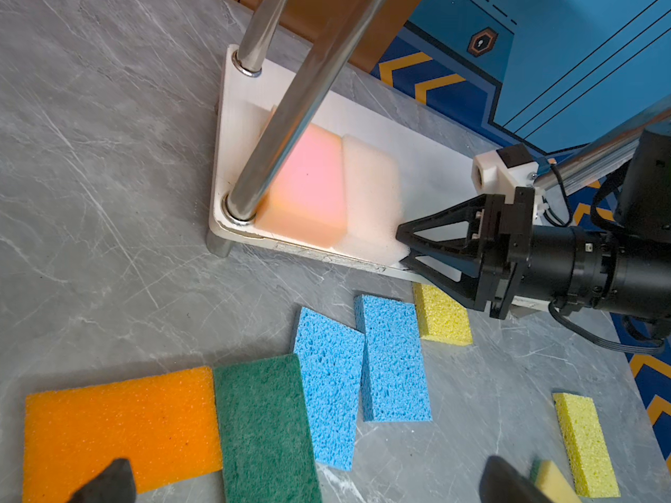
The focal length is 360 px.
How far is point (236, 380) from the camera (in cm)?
27.9
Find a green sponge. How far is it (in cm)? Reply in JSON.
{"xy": [268, 446], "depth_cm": 27.0}
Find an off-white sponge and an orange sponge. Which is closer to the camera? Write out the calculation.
Off-white sponge: pixel (369, 194), depth ≈ 32.9 cm
Orange sponge: pixel (122, 420), depth ≈ 23.6 cm
Compare the depths: 23.6 < 32.9
Closer: orange sponge
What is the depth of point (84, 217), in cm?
28.9
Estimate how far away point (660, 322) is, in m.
0.257
